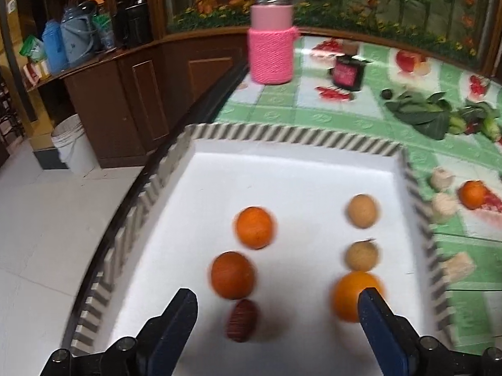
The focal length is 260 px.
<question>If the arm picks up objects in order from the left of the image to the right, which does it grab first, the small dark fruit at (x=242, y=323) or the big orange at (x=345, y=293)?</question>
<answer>The small dark fruit.</answer>
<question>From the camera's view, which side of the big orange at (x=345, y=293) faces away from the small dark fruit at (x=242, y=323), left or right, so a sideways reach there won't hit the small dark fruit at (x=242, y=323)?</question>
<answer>Right.</answer>
